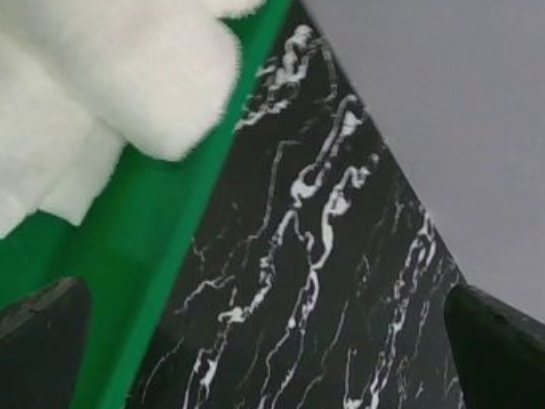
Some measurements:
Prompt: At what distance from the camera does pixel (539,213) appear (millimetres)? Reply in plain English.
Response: Looking through the camera, pixel (539,213) is about 499 millimetres away.

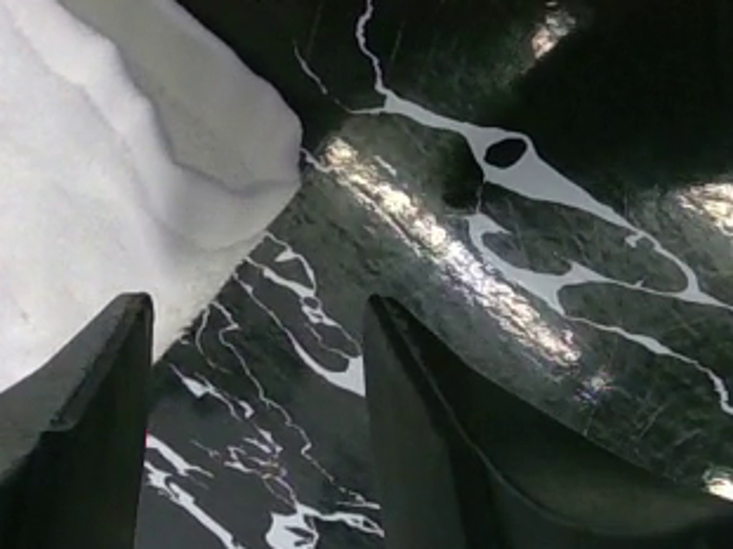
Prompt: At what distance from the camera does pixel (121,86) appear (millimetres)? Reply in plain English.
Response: Looking through the camera, pixel (121,86) is about 143 millimetres away.

